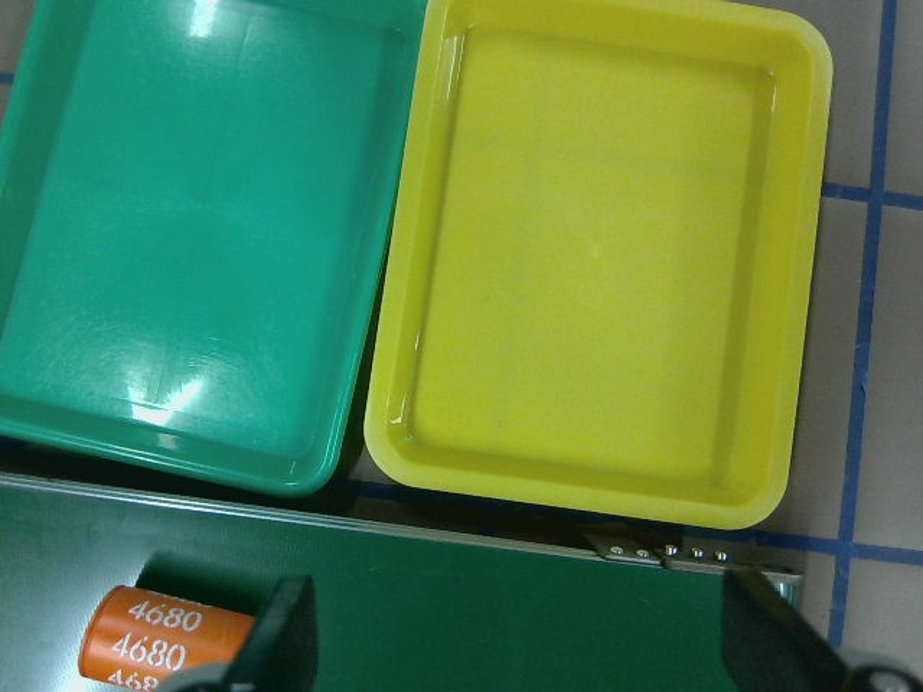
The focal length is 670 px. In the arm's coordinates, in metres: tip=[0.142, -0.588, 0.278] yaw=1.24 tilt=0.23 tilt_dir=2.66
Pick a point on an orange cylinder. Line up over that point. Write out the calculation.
Orange cylinder: at (146, 635)
Spot straight below the gripper: (473, 490)
Offset right in the image: about -0.171 m
Offset up in the image: about -0.064 m
Image right, in the arm's axes = (cos(yaw), sin(yaw)) = (cos(1.24), sin(1.24)) = (0.325, 0.946)
Image up, in the arm's axes = (-sin(yaw), cos(yaw)) = (-0.946, 0.325)
Move = offset right * image right + offset up * image up = -0.171 * (0.325, 0.946) + (-0.064) * (-0.946, 0.325) = (0.005, -0.183) m
Target = tip + move = (0.142, -0.588) + (0.005, -0.183) = (0.147, -0.771) m
Length of the move = sqrt(0.005^2 + (-0.183)^2) = 0.183 m
Lined up to begin with (within 0.02 m)? 0.183 >= 0.02, so no
